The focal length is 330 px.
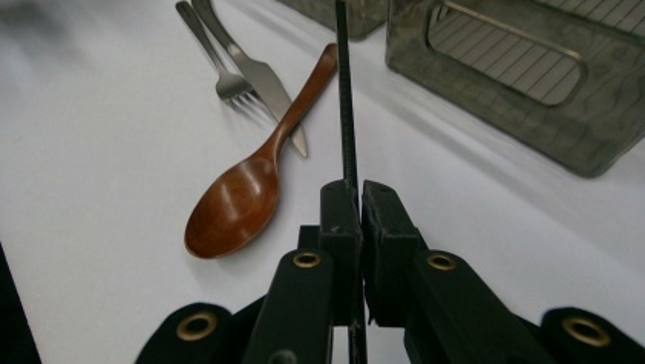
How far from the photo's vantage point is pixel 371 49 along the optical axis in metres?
0.254

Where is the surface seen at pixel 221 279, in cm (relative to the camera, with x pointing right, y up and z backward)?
(-5.2, -5.0, -16.9)

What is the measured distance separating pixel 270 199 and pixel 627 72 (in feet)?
0.554

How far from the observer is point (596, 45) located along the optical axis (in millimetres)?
137

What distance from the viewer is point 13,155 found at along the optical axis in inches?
9.36

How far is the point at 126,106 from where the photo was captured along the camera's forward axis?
25.2 centimetres

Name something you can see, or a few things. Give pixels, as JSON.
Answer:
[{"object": "chopstick", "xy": [345, 97]}]

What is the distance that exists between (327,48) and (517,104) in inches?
5.41

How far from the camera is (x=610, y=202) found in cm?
17.3

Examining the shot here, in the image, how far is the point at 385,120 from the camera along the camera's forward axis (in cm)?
21.5

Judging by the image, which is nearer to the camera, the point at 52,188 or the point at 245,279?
the point at 245,279

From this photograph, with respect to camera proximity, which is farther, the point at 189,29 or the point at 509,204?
the point at 189,29

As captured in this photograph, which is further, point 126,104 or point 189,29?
point 189,29

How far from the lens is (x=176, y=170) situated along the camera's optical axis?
8.31 inches

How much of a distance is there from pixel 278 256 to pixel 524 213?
0.131 m

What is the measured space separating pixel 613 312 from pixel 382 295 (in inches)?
5.49

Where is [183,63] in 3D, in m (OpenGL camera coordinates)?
(-0.114, 0.098, -0.272)

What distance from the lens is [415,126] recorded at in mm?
209
